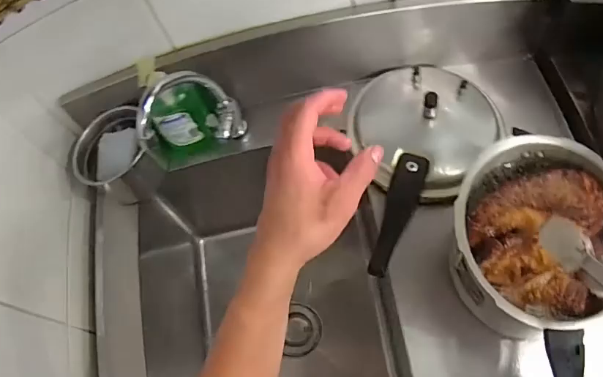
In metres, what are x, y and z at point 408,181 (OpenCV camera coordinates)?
(0.162, -0.013, 0.679)

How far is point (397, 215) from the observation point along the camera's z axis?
26.54 inches

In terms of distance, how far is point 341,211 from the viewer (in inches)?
12.93

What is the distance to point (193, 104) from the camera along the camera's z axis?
72.3 centimetres

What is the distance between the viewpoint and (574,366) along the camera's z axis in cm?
42.4

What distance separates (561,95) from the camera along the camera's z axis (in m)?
0.731

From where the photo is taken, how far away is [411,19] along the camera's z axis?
2.616ft

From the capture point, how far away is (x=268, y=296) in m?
0.332

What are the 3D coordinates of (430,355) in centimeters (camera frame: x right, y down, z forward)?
(18.0, 23.0, 58.4)

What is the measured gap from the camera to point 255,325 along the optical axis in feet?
1.095

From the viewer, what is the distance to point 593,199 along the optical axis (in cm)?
50.3
